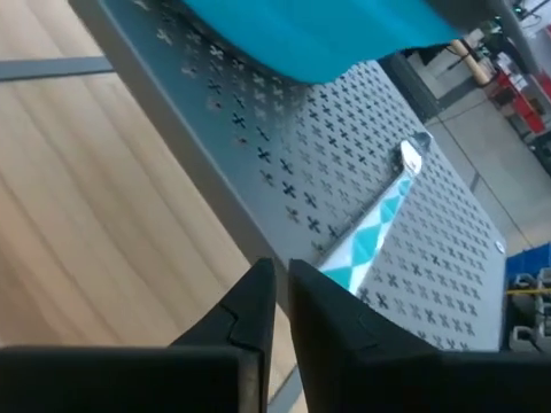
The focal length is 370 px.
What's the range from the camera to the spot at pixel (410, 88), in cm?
233.8
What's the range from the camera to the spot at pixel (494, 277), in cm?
24.0
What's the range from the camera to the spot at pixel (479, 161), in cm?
419.6
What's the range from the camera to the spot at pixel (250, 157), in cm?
13.4
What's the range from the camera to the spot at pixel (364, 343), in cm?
6.1
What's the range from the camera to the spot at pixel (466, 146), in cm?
415.5
